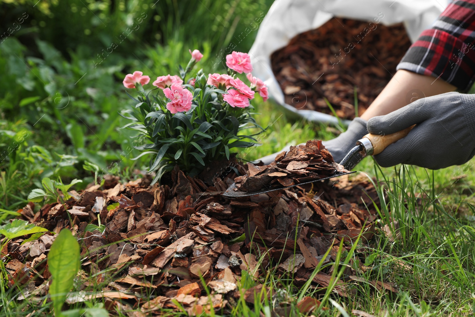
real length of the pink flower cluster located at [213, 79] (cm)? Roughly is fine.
17 centimetres

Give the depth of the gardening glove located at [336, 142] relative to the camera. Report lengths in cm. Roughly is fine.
67 centimetres

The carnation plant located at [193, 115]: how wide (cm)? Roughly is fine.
18 centimetres

